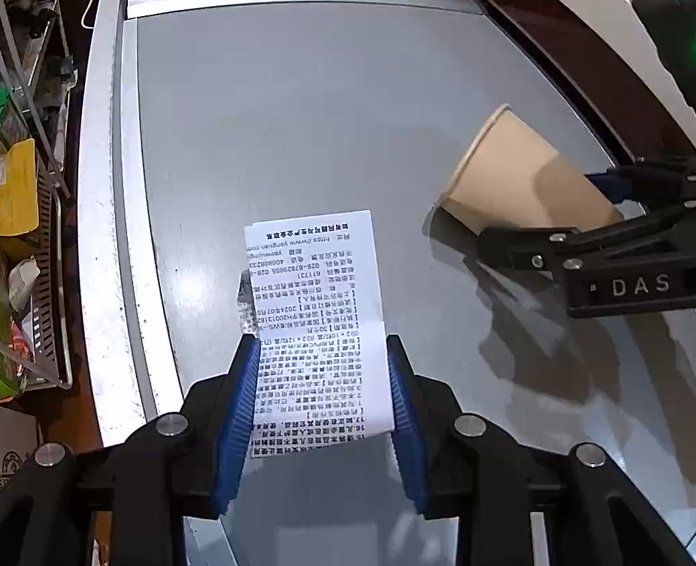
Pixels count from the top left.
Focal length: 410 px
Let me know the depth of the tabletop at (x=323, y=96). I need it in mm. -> 236 millimetres
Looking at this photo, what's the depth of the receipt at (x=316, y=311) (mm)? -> 122 millimetres
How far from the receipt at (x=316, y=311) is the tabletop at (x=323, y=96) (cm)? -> 16.7 centimetres
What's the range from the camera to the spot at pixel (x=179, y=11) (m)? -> 0.252 metres
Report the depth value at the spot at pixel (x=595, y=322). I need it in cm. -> 20.8 centimetres
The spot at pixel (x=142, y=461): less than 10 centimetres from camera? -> yes
